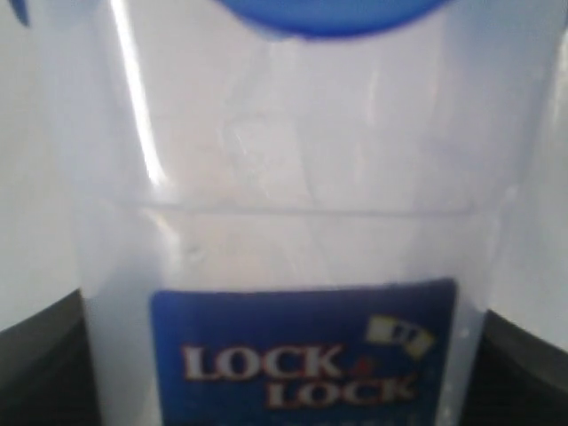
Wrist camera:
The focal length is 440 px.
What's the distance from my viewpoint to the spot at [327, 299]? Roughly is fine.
3 inches
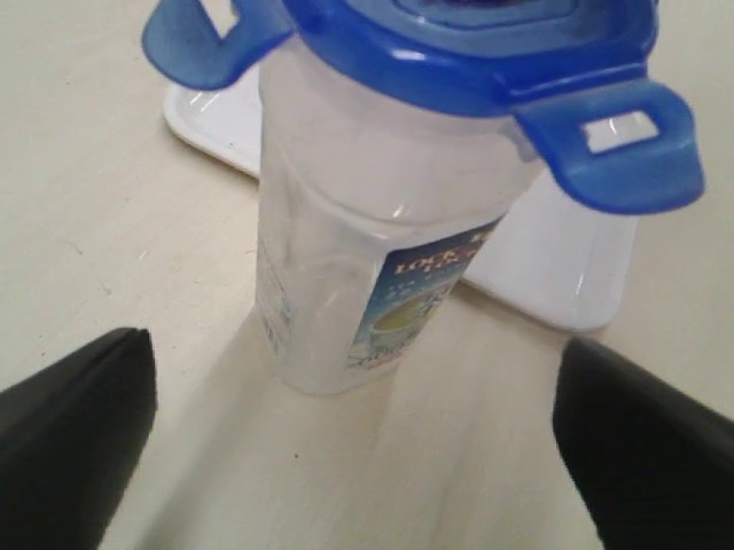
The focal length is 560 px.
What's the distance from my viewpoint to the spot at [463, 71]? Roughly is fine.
4 inches
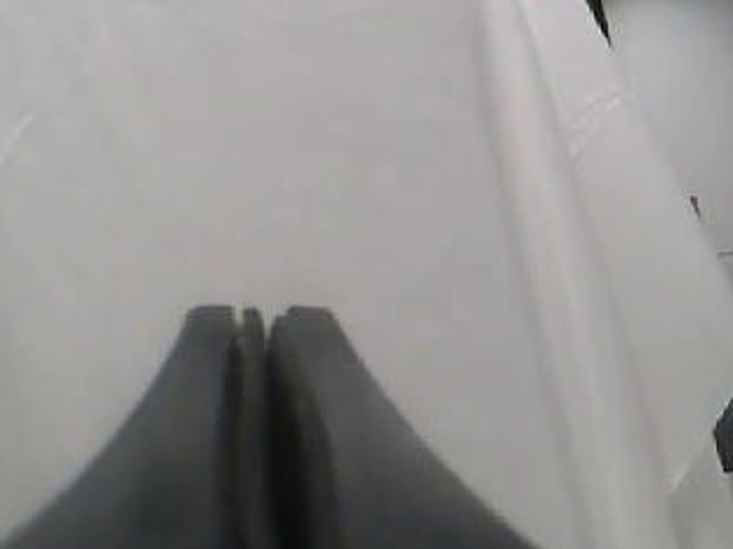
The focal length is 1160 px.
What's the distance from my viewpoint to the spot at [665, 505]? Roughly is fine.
46 inches
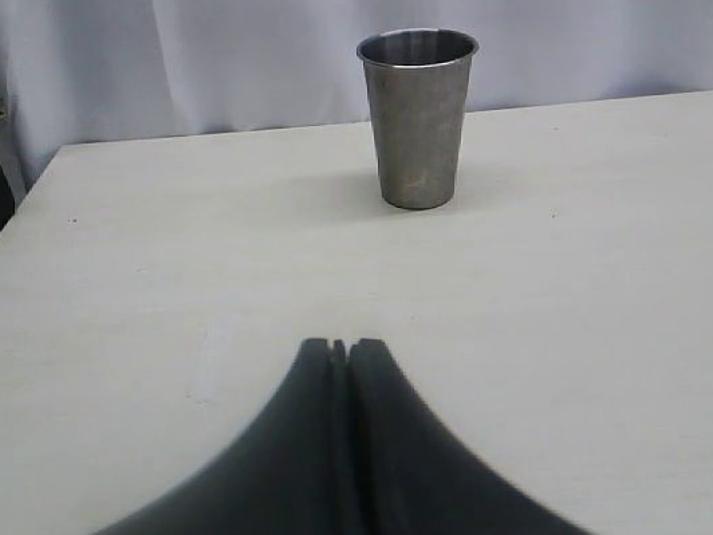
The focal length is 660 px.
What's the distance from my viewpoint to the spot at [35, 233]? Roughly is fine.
21 inches
